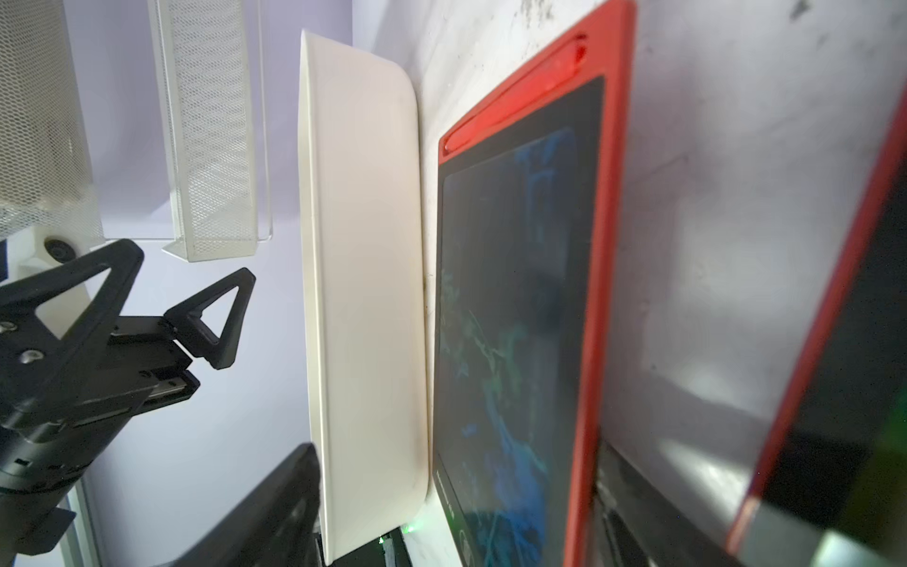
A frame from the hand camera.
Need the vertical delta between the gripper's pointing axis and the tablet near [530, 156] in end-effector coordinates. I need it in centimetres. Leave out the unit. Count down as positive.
-7.4
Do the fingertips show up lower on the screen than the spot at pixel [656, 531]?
no
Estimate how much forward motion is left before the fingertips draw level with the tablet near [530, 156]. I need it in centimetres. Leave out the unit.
4.7
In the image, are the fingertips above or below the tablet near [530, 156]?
below
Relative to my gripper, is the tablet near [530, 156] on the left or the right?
right
